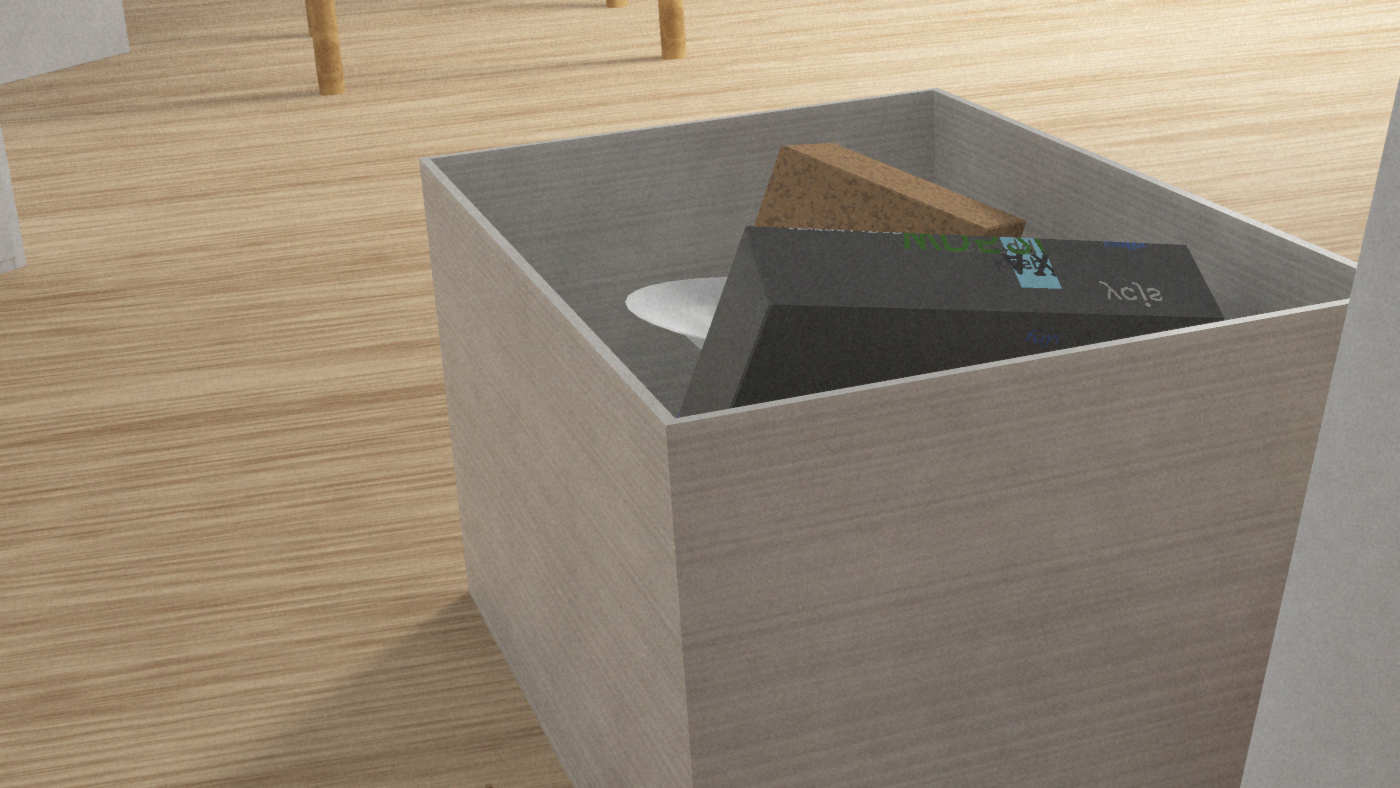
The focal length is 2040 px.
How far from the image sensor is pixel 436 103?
213.2 centimetres

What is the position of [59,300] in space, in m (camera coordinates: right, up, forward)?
(-0.483, 0.070, 1.538)

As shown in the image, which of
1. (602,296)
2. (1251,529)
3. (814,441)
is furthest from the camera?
(602,296)

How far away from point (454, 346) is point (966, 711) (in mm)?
356

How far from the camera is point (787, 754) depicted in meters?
0.645

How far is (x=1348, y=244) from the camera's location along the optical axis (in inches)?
57.50

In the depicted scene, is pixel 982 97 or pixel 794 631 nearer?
pixel 794 631

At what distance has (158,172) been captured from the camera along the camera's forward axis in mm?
1916

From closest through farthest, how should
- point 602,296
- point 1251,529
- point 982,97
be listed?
point 1251,529, point 602,296, point 982,97

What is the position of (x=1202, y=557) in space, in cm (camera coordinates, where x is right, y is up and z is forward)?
(16.6, -5.4, 67.2)

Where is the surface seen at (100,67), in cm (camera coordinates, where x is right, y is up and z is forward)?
(-72.2, 39.3, 246.0)

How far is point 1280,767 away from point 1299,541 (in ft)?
0.139

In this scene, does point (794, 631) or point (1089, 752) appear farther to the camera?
point (1089, 752)

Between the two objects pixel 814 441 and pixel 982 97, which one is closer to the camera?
pixel 814 441

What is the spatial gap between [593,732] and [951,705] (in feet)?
0.554

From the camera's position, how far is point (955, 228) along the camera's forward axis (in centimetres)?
84.3

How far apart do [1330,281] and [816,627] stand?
0.744 ft

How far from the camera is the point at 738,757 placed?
639 mm

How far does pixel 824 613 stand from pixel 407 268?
976 millimetres

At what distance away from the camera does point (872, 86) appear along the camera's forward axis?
6.795 feet

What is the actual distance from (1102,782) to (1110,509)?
100 mm

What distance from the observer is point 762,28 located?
241.9 cm

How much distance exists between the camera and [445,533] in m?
1.081
